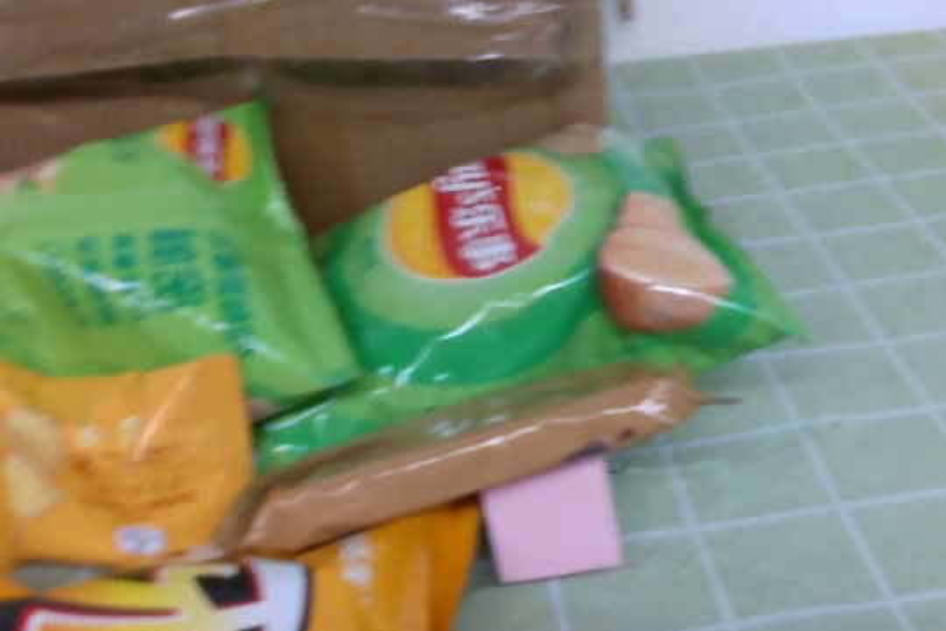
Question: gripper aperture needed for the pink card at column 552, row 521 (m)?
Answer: 0.038 metres

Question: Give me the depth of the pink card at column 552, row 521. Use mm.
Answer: 297 millimetres

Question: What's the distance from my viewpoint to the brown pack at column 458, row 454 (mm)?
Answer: 278 millimetres

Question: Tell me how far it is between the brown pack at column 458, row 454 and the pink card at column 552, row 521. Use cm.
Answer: 3.7 centimetres

